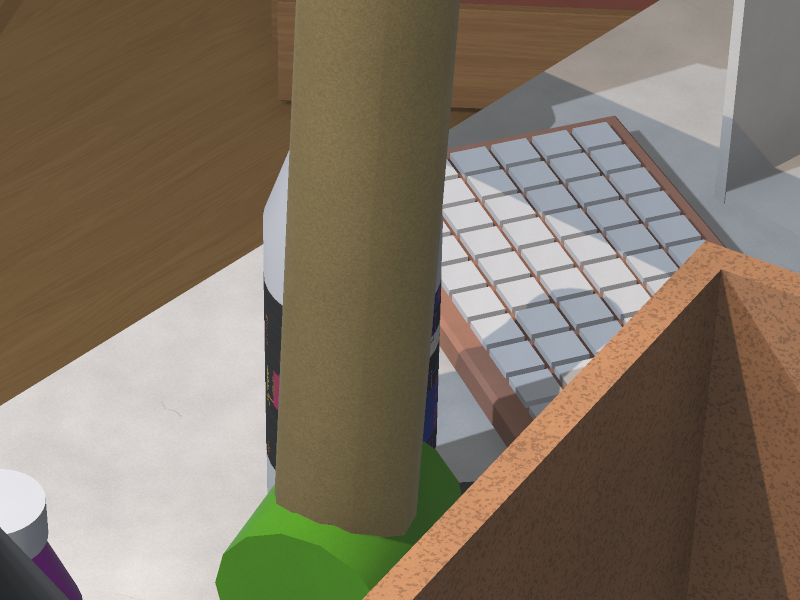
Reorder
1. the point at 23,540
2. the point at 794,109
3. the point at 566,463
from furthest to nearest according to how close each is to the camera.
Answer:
the point at 794,109 → the point at 23,540 → the point at 566,463

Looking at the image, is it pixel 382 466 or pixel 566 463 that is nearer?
pixel 566 463

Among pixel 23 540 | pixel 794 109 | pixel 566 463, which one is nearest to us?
pixel 566 463

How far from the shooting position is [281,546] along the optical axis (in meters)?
0.805

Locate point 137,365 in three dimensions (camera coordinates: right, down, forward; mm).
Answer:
(-103, 26, 1077)

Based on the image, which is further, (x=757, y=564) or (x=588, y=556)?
(x=757, y=564)

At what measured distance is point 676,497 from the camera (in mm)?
787

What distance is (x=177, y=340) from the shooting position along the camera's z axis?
42.92 inches

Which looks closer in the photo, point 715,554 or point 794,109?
point 715,554

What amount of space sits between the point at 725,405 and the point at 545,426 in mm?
98

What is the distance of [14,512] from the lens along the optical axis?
792 mm

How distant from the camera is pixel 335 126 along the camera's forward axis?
2.374 ft

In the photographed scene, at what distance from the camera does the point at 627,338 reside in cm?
72.9

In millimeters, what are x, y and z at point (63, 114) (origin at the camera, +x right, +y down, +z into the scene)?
(-298, -164, 2438)

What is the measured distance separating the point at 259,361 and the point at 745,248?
0.215 meters

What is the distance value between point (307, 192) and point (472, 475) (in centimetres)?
30.4

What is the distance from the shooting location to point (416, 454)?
80.7 cm

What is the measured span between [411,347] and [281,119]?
167.5 centimetres

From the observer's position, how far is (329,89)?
0.718 metres

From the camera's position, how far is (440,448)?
3.406 feet

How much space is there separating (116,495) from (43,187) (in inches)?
53.38

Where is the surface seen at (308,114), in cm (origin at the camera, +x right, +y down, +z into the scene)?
(-2.4, -4.9, 72.8)

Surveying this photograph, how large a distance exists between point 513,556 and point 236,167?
1.700 metres
